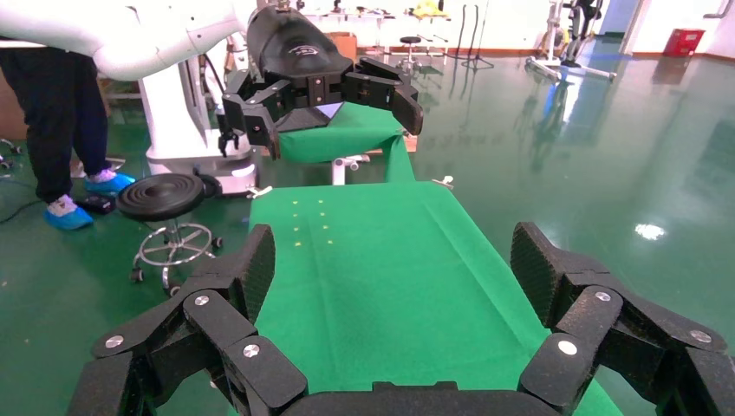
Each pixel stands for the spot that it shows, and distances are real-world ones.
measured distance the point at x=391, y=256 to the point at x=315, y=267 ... 0.17 metres
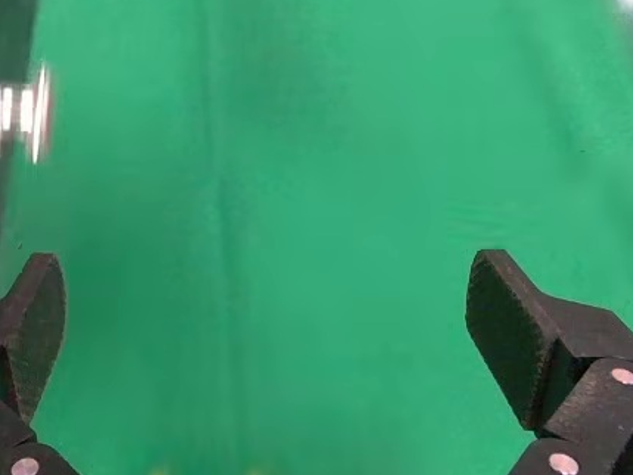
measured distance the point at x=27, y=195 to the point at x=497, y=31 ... 0.46 metres
